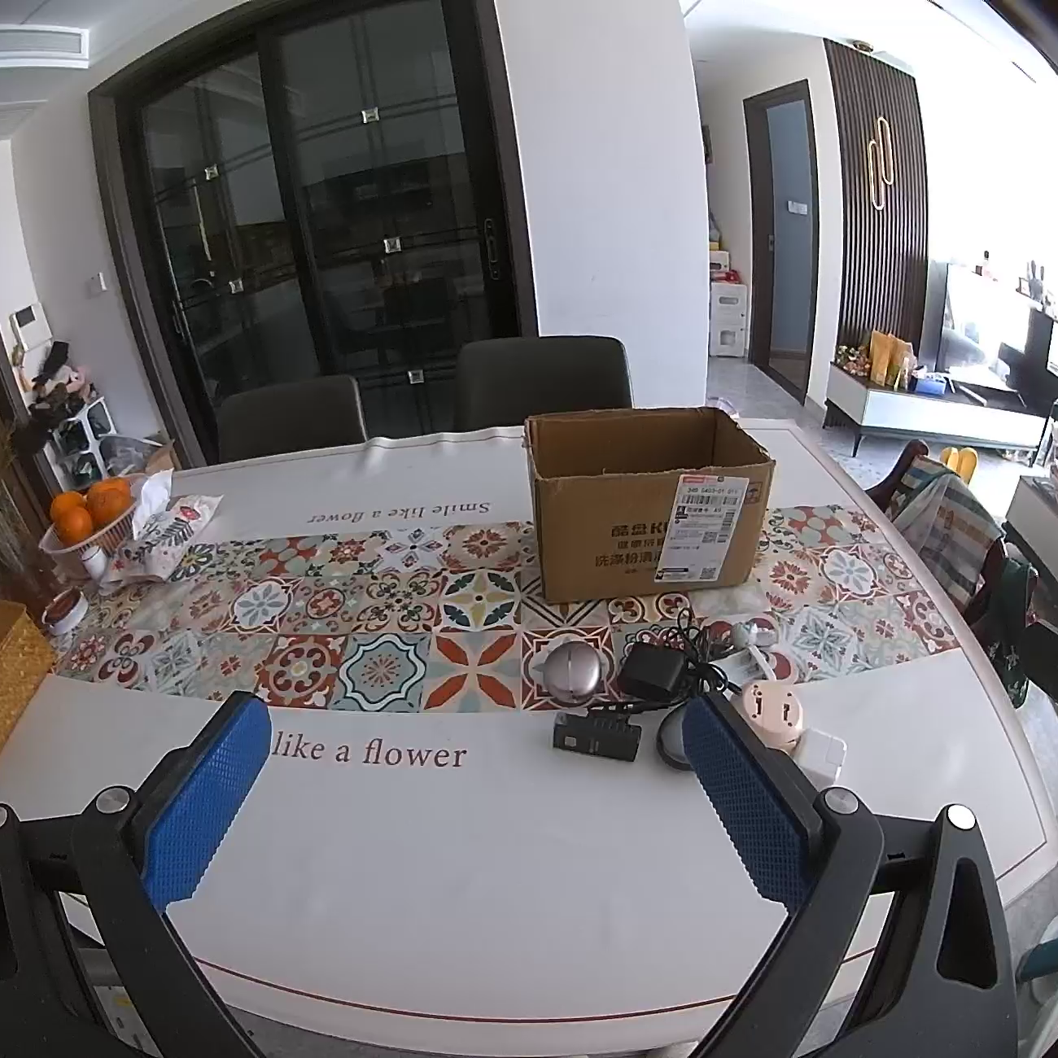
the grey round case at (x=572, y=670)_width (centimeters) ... 5
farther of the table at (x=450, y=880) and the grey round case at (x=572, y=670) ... grey round case
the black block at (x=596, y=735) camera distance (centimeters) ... 36
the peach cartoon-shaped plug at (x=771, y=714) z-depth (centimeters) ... 33
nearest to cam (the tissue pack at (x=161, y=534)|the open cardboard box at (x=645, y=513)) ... open cardboard box
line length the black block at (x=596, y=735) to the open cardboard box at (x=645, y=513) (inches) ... 8
